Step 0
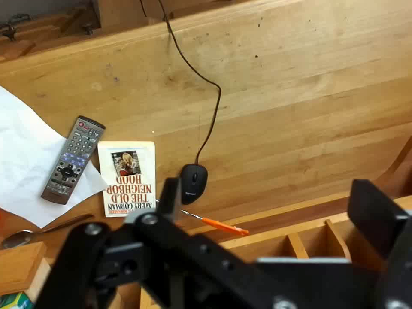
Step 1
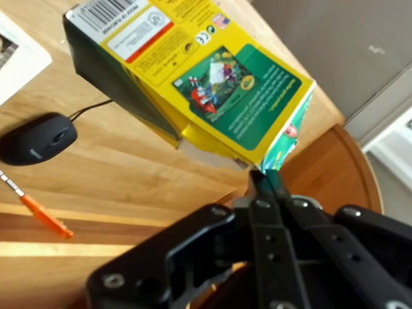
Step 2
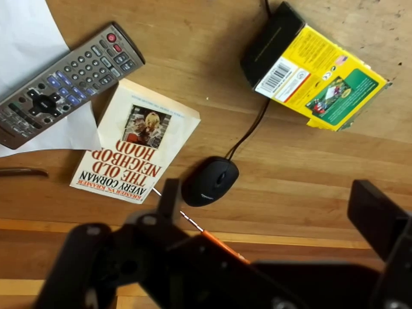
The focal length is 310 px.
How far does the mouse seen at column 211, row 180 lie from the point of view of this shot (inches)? ~17.8 in
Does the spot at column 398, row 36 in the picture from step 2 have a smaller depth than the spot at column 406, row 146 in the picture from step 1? yes
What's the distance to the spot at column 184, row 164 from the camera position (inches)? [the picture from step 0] ~25.7 in
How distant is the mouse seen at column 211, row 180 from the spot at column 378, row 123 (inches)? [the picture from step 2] ~9.7 in
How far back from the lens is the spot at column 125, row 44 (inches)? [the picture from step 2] ~12.3 in
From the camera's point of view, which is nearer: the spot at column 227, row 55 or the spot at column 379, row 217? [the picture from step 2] the spot at column 379, row 217
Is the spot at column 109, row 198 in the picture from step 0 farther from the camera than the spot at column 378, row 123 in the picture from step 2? yes
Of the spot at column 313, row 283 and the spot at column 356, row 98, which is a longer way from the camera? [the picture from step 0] the spot at column 356, row 98
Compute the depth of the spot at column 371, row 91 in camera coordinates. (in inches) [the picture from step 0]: ~24.2 in
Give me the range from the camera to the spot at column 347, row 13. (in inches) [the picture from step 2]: ~12.9 in
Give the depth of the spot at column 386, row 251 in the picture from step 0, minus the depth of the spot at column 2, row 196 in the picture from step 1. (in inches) -14.1 in
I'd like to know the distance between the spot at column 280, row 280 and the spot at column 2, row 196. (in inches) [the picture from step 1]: ~20.9 in
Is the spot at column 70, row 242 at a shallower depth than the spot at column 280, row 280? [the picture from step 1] no
